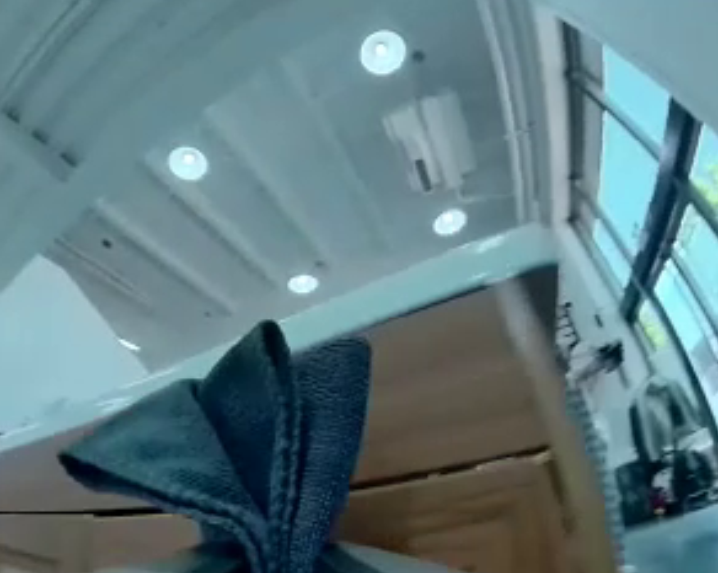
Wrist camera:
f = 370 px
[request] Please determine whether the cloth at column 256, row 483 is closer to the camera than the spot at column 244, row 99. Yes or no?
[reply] Yes.
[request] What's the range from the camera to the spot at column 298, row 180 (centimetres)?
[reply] 641.3 cm.
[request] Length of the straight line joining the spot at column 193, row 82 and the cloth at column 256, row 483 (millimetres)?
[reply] 2264 mm.
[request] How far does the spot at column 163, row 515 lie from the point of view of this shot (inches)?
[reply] 6.5 in.
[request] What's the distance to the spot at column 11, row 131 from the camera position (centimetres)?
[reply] 171.1 cm.
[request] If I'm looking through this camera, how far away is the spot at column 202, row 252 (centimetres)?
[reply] 714.0 cm.
